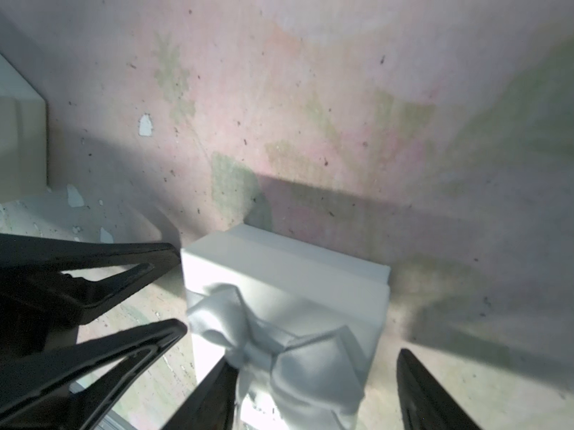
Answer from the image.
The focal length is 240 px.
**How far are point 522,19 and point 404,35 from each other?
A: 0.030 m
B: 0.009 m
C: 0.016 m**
A

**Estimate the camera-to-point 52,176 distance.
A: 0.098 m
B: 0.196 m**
B

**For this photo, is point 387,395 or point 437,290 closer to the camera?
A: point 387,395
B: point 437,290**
B

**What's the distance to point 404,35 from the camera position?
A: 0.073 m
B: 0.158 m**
A

